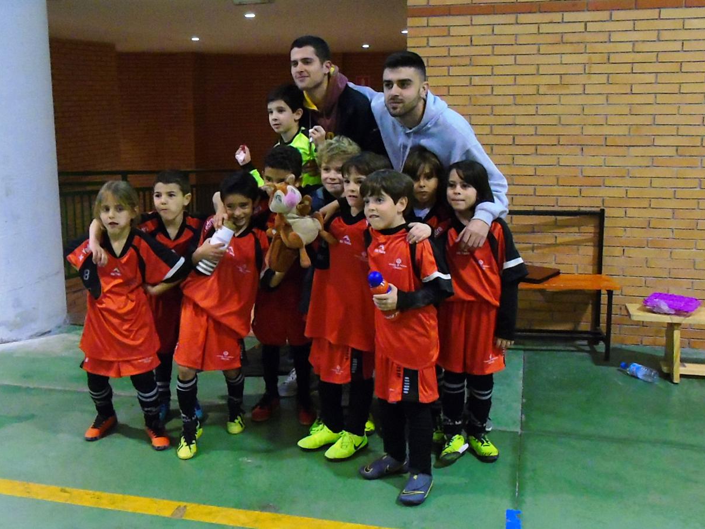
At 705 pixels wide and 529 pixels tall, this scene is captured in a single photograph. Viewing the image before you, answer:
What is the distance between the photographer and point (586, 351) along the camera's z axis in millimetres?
5791

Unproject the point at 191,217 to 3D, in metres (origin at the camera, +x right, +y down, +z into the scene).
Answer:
(-0.98, -0.28, 4.21)

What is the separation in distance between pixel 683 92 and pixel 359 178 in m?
3.51

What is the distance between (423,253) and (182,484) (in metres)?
1.74

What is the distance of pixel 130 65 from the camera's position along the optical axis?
54.4ft

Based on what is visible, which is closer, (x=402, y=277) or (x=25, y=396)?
(x=402, y=277)

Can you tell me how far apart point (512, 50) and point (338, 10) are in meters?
5.34

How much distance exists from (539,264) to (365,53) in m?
12.9

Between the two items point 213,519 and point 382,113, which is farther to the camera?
point 382,113

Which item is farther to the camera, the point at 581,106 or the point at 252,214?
the point at 581,106

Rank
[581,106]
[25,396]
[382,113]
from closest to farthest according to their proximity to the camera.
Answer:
[382,113]
[25,396]
[581,106]

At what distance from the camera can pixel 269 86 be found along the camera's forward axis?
17.9 m

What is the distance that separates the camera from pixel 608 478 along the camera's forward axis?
3.65 meters

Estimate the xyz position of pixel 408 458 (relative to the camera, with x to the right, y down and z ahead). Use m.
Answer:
(0.30, 1.06, 3.78)

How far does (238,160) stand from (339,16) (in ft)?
25.1

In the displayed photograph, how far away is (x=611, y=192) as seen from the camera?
5.79 metres

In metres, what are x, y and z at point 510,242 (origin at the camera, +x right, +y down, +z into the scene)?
(0.84, -0.12, 3.65)

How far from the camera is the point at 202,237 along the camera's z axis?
13.3 ft

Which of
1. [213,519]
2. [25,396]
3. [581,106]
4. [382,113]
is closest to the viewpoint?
[213,519]

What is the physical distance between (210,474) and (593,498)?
6.49 ft

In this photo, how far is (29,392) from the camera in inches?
193

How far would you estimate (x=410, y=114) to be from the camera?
359 cm

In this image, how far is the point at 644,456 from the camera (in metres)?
3.90
